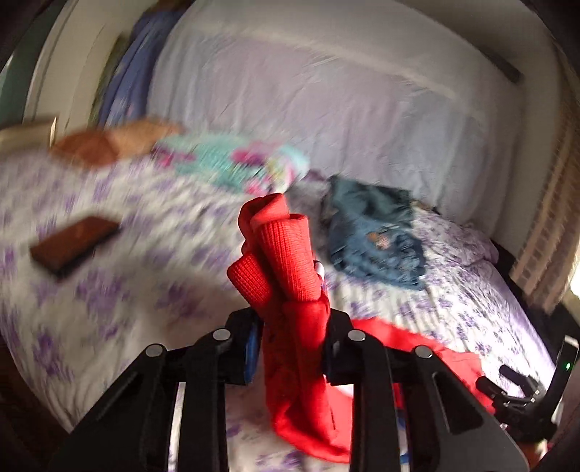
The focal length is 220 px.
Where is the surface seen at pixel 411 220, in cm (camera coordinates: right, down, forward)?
(33.3, -4.8, 53.7)

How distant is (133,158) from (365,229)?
2.230 feet

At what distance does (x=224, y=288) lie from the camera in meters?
0.251

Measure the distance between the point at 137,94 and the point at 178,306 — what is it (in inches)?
54.33

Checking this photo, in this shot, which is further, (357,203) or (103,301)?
(357,203)

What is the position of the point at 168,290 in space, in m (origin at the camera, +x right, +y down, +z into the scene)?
(-0.128, 0.055, 0.210)

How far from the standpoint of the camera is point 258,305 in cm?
8.9

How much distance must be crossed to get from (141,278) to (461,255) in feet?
3.301

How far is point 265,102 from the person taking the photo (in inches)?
32.69

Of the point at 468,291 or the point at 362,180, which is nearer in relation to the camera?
the point at 468,291

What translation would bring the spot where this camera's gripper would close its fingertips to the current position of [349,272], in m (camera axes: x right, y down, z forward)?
(0.113, 0.028, 0.268)

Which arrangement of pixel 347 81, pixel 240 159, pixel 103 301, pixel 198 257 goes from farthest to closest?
1. pixel 347 81
2. pixel 240 159
3. pixel 198 257
4. pixel 103 301

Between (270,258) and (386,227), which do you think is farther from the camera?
(386,227)

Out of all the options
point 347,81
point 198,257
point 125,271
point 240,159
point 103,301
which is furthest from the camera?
point 347,81

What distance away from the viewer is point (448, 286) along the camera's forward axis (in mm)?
496

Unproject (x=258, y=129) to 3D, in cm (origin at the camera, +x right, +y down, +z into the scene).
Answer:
(-13.0, -47.7, 89.4)

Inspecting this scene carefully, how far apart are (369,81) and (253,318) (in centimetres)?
101.5

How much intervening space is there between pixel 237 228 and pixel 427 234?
2.395 ft

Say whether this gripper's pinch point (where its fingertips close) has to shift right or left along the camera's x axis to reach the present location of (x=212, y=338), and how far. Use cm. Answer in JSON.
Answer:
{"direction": "left", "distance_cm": 2.8}

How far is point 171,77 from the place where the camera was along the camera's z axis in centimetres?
76.5

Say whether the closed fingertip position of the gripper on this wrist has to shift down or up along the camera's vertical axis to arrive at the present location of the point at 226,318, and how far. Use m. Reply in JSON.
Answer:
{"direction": "down", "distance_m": 0.046}

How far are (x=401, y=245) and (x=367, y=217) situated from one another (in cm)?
11.4

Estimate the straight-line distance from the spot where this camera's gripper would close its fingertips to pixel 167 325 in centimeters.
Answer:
12.7

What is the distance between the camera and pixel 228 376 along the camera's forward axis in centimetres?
6.6

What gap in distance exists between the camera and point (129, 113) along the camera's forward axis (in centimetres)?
91.8

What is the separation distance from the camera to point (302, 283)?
0.085 m

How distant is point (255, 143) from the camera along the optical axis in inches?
29.30
